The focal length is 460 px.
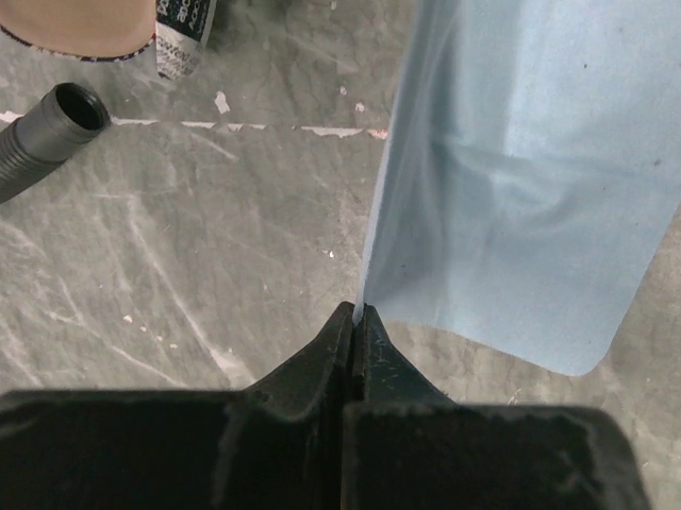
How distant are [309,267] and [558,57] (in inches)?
4.76

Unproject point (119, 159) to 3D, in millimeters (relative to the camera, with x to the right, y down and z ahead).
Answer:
(-103, -45, 223)

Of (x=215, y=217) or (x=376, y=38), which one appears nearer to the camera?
(x=376, y=38)

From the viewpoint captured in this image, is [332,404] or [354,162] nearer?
[332,404]

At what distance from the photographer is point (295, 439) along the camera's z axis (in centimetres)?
4.4

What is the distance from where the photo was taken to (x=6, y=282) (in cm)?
28.3

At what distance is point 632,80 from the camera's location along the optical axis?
133mm

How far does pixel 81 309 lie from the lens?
26.4 cm

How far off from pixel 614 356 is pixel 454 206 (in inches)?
3.11

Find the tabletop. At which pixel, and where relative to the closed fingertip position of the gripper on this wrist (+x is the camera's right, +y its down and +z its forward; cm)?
(140, 266), offset (-10.5, -1.3, 8.8)

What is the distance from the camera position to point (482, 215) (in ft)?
0.528

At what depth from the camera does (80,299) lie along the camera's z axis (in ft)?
0.858

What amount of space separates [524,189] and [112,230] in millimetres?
196

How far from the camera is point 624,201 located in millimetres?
142

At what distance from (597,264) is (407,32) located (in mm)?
103

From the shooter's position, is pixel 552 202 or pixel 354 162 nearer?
pixel 552 202

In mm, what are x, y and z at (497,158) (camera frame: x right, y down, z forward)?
(54, -33, 154)

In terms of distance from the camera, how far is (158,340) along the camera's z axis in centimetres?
24.7

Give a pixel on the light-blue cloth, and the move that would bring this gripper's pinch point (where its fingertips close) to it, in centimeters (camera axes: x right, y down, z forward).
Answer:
(545, 181), offset (6.3, -4.3, 0.1)
